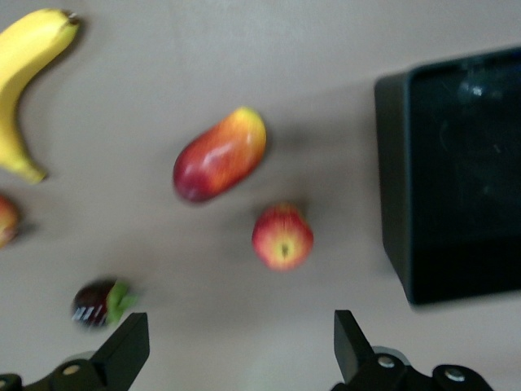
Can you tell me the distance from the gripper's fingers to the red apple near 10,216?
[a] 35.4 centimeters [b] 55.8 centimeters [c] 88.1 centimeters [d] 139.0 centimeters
a
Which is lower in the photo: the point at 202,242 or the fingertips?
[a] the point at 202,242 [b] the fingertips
b
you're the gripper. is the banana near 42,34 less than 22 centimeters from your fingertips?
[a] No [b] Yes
a
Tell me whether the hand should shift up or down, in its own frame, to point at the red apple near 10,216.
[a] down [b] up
b
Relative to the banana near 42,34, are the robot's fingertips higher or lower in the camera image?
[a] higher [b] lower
b
